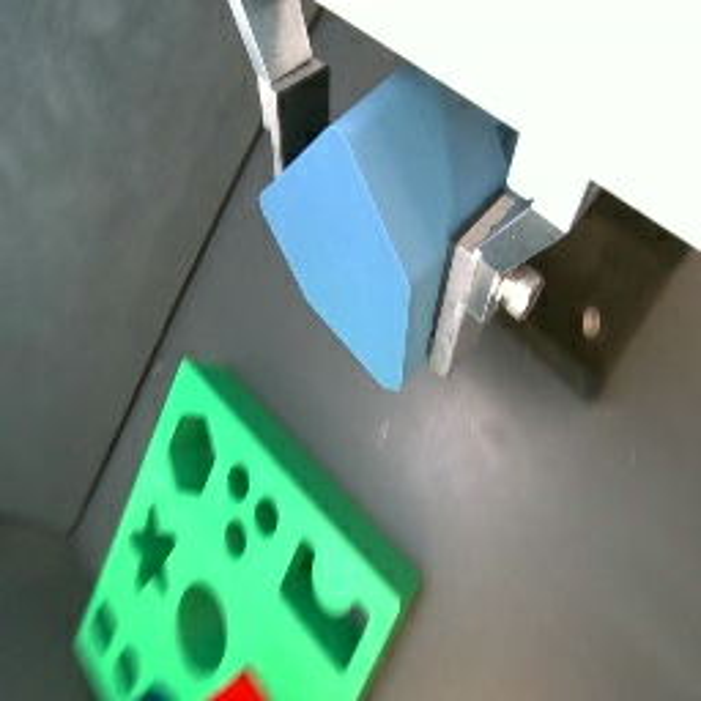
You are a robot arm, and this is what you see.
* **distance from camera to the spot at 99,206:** 39 cm.
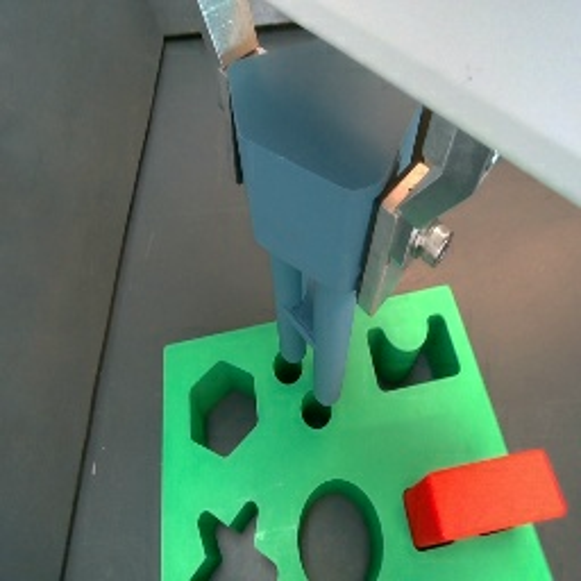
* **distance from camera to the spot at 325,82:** 13 cm.
